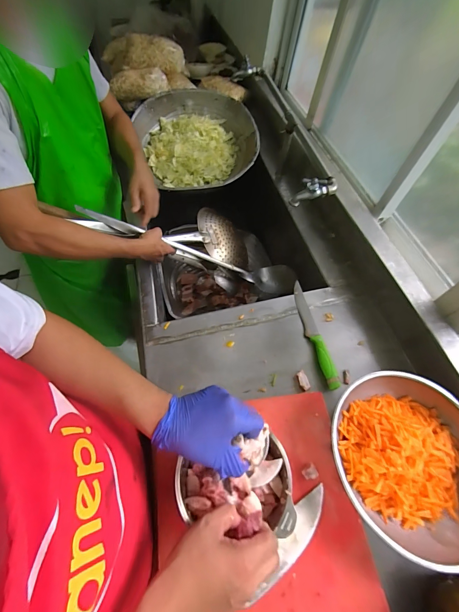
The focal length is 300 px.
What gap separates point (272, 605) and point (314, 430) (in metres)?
0.26

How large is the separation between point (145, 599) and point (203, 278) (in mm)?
987

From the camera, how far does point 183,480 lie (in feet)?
1.77

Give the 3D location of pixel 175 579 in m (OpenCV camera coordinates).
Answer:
(-0.062, 0.291, 0.362)

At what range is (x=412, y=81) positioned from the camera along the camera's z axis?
3.585 feet

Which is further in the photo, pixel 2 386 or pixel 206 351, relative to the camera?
pixel 206 351

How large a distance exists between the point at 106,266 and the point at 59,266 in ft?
0.42

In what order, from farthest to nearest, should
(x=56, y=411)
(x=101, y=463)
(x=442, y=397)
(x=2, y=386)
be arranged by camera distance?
(x=442, y=397) → (x=101, y=463) → (x=56, y=411) → (x=2, y=386)

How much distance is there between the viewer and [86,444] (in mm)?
335

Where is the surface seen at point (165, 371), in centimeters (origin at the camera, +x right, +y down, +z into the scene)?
(-14.7, 13.9, 68.2)

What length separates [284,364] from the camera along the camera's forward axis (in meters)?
0.71

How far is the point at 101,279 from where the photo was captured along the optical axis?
35.80 inches

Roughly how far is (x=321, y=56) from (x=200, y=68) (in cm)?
59.1

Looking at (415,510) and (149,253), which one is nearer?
(415,510)

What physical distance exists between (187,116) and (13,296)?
113.3 centimetres

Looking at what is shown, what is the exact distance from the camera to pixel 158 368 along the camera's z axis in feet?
2.24

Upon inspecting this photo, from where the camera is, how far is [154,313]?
75.4 centimetres

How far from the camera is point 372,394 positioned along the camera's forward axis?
2.156ft

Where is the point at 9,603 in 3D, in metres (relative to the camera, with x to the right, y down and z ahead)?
(-0.115, 0.152, 0.169)

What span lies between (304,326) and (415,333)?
243 mm

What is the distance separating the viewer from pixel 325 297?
79.8 cm

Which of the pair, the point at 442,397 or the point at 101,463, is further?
the point at 442,397

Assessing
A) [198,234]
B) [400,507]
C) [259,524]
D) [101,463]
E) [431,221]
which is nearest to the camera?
[101,463]
